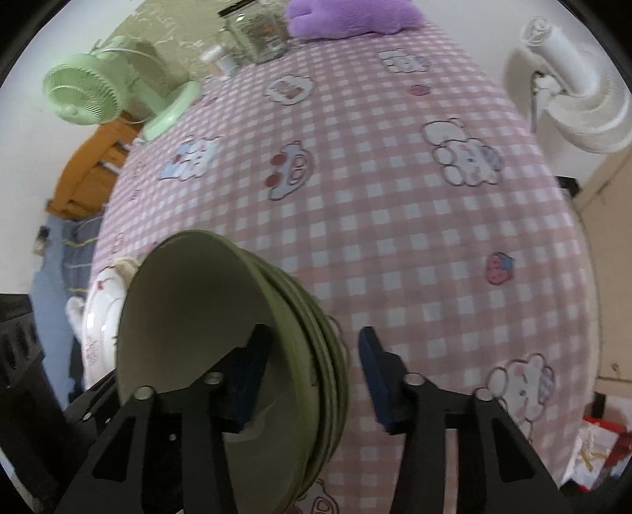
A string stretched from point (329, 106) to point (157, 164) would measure 12.0 inches.
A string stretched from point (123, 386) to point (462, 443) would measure 6.7 inches.
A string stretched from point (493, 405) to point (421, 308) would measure 3.7 inches.
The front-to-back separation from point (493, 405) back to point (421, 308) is 3.5 inches.
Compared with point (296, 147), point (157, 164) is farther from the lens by 4.2 inches.
